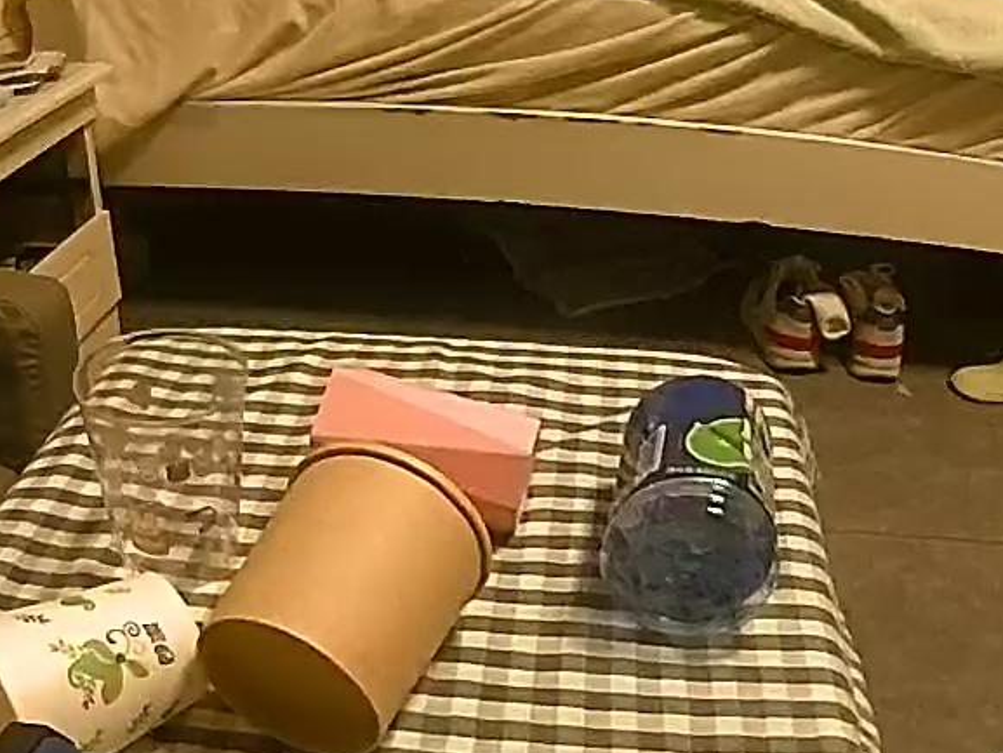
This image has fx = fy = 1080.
Judging by the image, how wide do you think the brown paper cup located at x=332, y=614 is, in cm? Leave out the unit. 7.4
Measure the brown paper cup located at x=332, y=614 for me, longest side. [cm] Leave out the unit. 11.4
At what distance from the camera does the brown paper cup located at x=332, y=614 appear, in cm? Leave out the unit. 34.5
Which one is more distant from the lens: the white paper cup located at x=101, y=661 or the pink box? pink box
What is the distance between the white paper cup located at x=101, y=661 and the brown paper cup located at x=332, y=614, measured point to point, in cm? Leave out the unit. 8.3
